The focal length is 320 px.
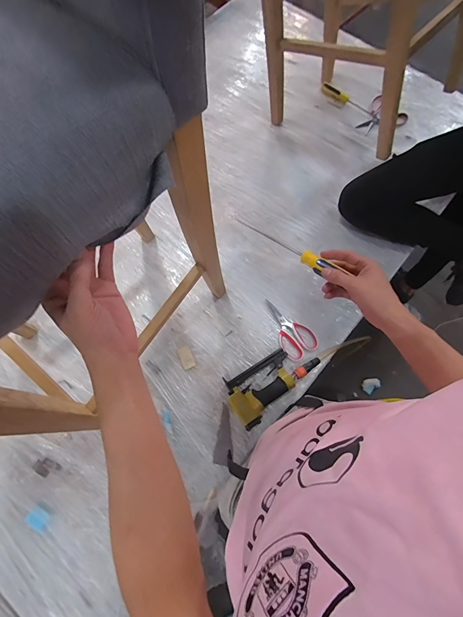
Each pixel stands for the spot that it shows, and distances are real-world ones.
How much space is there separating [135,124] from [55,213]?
4.10 inches

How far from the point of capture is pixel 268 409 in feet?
2.683

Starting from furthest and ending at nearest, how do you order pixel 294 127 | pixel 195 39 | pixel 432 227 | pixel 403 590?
1. pixel 294 127
2. pixel 432 227
3. pixel 195 39
4. pixel 403 590

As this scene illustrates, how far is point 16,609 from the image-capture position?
67.8cm

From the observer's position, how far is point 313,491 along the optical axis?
0.849 feet

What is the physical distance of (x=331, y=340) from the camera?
2.932ft

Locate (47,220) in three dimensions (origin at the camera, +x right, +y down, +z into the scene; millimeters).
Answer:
(-137, -66, 239)

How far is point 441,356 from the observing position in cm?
42.9

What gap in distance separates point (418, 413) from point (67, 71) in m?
0.383

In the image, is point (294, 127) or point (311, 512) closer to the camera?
point (311, 512)

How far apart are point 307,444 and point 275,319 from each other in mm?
556

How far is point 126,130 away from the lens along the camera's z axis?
10.57 inches

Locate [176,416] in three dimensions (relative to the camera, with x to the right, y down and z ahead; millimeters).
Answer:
(-140, 272, 813)

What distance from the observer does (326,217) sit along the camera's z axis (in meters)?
1.012

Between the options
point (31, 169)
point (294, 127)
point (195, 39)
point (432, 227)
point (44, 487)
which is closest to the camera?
point (31, 169)

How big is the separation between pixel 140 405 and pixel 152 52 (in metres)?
0.322

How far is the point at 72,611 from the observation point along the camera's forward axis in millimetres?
687

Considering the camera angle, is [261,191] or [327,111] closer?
[261,191]

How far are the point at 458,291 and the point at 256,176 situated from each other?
0.772m

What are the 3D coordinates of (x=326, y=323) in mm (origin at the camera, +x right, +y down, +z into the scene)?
(268, 43, 905)

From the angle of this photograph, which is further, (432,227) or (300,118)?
(300,118)

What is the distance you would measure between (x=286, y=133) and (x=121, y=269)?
73.5 cm

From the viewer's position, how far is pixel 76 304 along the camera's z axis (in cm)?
29.5
